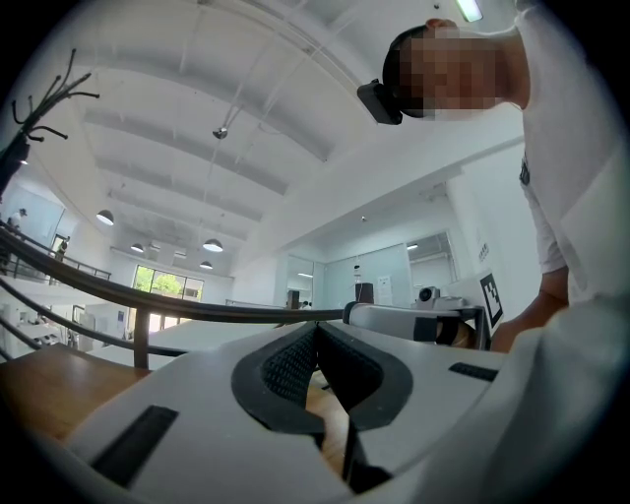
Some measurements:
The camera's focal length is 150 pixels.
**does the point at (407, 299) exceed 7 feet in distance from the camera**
Yes

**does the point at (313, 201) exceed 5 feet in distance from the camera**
Yes

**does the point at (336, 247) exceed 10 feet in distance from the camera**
Yes

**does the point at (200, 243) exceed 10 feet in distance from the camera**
Yes

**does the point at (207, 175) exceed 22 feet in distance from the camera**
No

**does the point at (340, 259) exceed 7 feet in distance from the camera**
Yes

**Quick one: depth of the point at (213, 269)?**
Approximately 22.4 feet.

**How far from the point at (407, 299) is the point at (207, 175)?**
About 20.2 feet apart.

